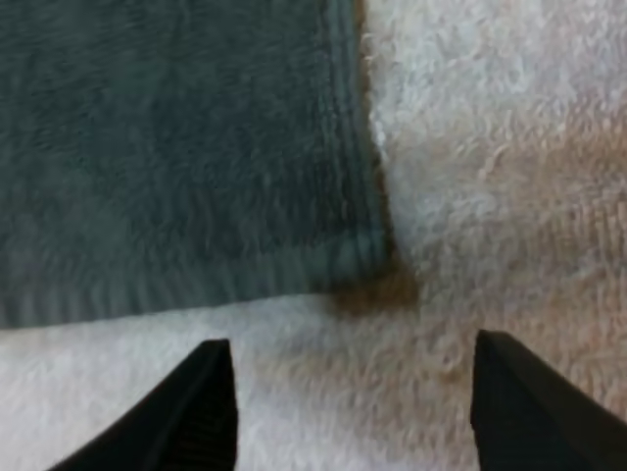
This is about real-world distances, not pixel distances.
The vector from point <293, 232> to point <608, 223> has a length of 0.073 m.
Straight-line distance, point <311, 190> to point <353, 229>: 0.014 m.
The z-distance from the camera to point <311, 190> is 0.149 m.
Along the camera's viewing axis, point <293, 232> is 0.151 m out.
The estimated depth of point <611, 356> from the camera is 0.134 m.
In this image, the depth of point <353, 229> is roughly 0.147 m.
